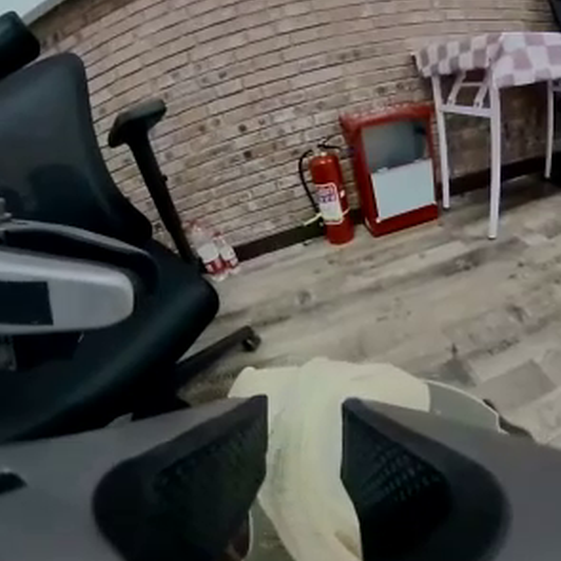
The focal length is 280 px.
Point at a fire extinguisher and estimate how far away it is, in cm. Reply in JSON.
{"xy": [328, 196], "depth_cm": 125.4}
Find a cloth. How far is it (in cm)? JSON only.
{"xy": [514, 58], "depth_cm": 59.0}
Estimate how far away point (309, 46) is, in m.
1.052
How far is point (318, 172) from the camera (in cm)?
121.1
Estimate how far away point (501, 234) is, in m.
1.089
